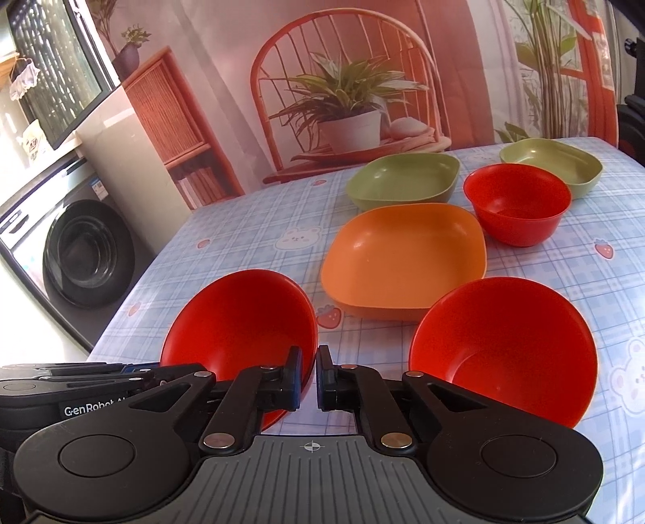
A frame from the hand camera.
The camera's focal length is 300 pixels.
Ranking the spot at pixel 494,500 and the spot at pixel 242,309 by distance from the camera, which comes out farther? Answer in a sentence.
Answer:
The spot at pixel 242,309 sits farther back.
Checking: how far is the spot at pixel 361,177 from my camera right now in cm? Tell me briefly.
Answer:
Maybe 41.2 cm.
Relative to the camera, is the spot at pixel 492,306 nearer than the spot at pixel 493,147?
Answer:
yep
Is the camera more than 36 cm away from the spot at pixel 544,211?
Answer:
nope
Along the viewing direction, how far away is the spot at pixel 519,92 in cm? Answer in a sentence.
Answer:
The depth is 44.4 cm.
